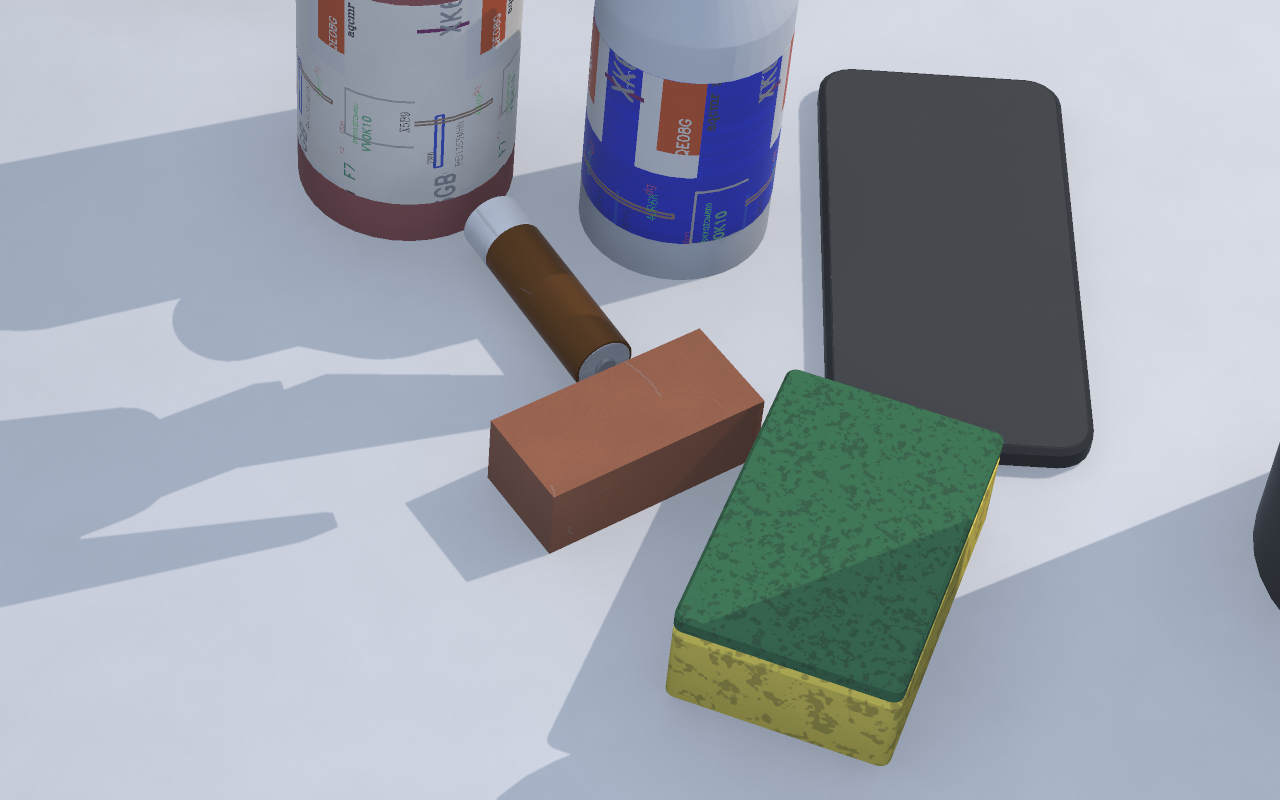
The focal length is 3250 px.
Quick one: the surface at (162, 105) or the sponge at (833, 567), which is farther out from the camera? Answer: The surface at (162, 105).
What is the distance between the camera and the block at (623, 439)? Answer: 0.873 metres.
Please compute the straight-line distance between the block at (623, 439) and the sponge at (833, 567). Answer: 0.074 metres.
Please tell me whether the surface at (878, 648) or the surface at (316, 183) is farther from the camera. Answer: The surface at (316, 183).
What's the distance to the battery at (545, 289) from the camera position? Answer: 0.917 metres.
Tell me the distance from the camera to the phone at (954, 255). Answer: 0.951 metres.
